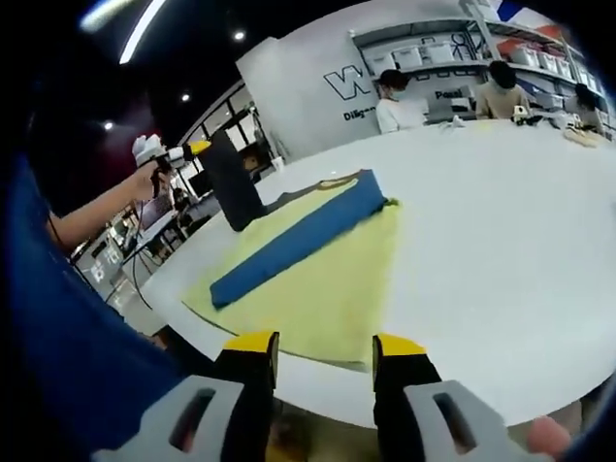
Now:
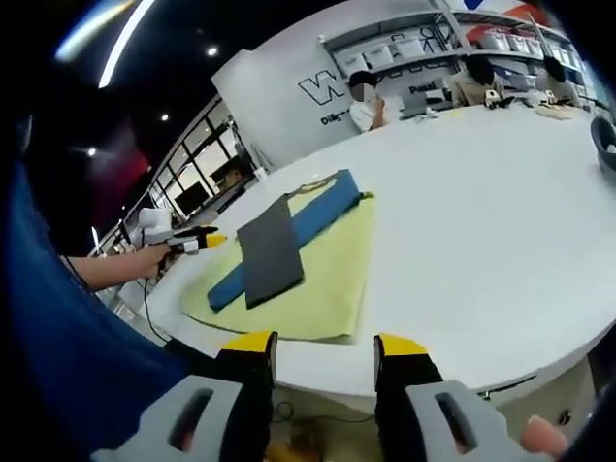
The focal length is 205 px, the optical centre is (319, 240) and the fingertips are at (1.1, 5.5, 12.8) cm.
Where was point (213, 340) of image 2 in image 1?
[215, 340]
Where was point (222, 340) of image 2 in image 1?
[224, 340]
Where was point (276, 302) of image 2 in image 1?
[285, 307]
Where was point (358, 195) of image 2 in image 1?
[382, 200]
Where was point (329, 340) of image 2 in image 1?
[341, 364]
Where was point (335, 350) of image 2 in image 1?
[346, 374]
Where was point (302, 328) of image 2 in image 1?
[311, 344]
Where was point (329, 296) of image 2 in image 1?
[343, 309]
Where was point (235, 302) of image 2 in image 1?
[239, 301]
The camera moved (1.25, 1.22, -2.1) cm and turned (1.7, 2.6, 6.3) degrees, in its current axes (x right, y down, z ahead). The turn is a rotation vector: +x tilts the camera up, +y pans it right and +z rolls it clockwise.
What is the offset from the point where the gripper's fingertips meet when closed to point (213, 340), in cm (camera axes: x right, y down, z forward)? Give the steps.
Same point in image 1: (215, 340)
Lens distortion: too large to triangulate
Depth ≈ 22.3 cm
Right of the camera ≈ -14.1 cm
Down from the camera ≈ 13.2 cm
From the fingertips = (right, down, depth) − fingertips = (-14.1, 13.2, 22.3) − (1.1, 5.5, 12.8) = (-15.2, 7.7, 9.5) cm
Is that point where the fingertips would close? no
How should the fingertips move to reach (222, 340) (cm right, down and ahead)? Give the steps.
Same point in image 1: (224, 340)
Lens distortion: too large to triangulate
Depth ≈ 21.6 cm
Right of the camera ≈ -12.3 cm
Down from the camera ≈ 12.6 cm
From the fingertips = (right, down, depth) − fingertips = (-12.3, 12.6, 21.6) − (1.1, 5.5, 12.8) = (-13.4, 7.1, 8.8) cm
Is that point where the fingertips would close? no
